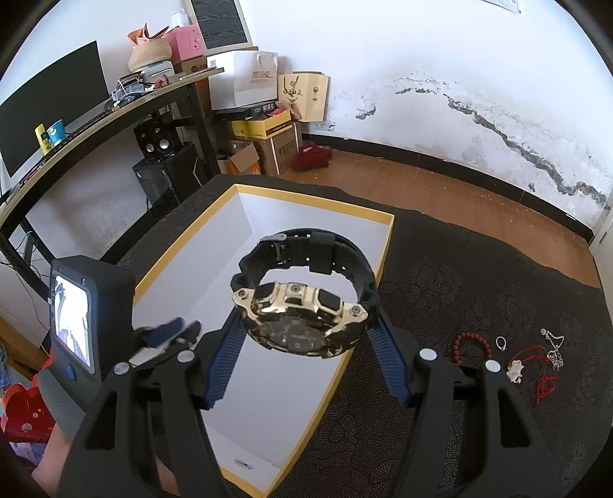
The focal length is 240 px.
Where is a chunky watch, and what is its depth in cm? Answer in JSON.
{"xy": [288, 317], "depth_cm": 8.7}
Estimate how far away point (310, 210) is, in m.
0.31
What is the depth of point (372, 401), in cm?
22.0
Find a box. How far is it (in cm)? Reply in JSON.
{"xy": [303, 90], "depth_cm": 122.0}
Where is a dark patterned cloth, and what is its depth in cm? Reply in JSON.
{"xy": [450, 279], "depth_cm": 31.6}
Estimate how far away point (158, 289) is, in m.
0.25
